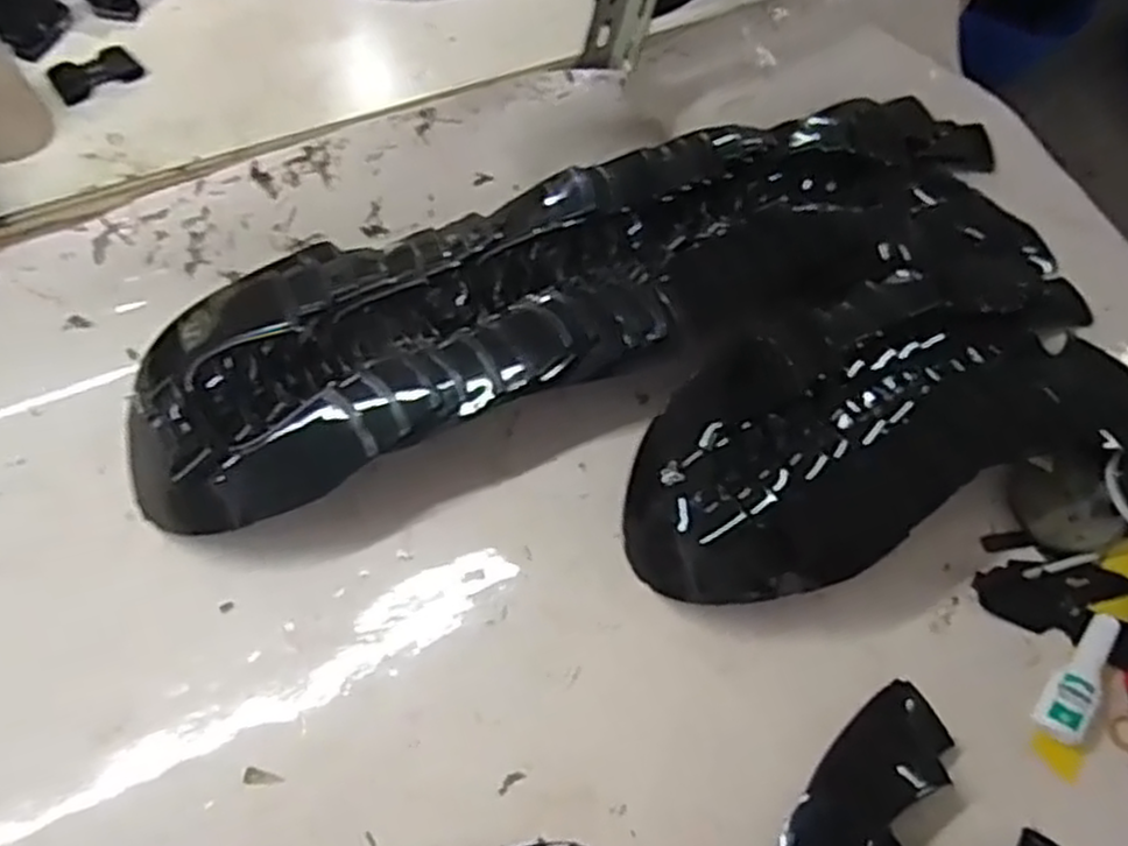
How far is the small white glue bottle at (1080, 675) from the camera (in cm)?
57.7
